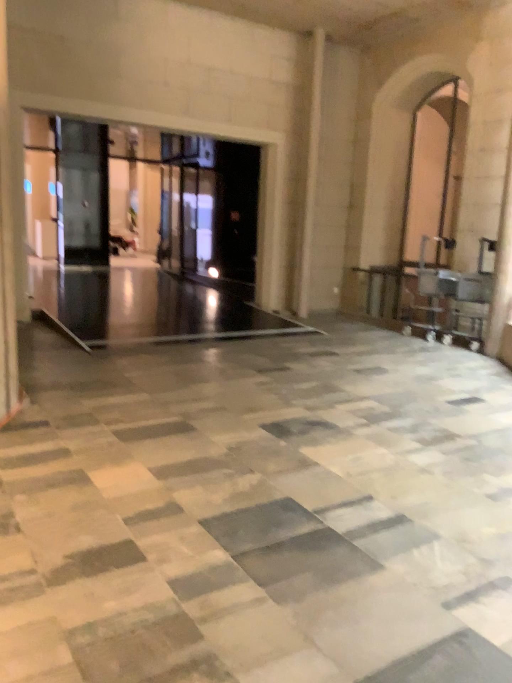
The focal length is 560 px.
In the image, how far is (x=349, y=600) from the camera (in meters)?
2.35

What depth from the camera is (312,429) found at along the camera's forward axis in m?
4.34

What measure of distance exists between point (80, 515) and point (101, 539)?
11.1 inches

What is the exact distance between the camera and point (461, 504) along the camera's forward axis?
324 cm

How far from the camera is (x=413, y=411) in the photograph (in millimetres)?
4902

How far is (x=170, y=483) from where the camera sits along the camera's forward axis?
334 centimetres

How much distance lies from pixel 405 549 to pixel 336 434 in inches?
60.7

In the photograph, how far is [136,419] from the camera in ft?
14.3

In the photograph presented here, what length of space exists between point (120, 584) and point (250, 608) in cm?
57

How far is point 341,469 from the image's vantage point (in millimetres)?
3645

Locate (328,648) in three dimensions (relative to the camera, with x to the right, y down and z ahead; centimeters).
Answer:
(26, 113, 207)

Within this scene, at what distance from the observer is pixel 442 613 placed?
2295 mm

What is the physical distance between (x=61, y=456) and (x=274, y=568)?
1.77 meters

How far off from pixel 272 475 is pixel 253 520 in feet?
1.91

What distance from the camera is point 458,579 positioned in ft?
8.30

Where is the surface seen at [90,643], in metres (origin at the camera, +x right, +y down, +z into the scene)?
(-0.60, 1.10, 2.05)

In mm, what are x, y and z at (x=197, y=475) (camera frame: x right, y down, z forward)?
(-366, 830, 3463)
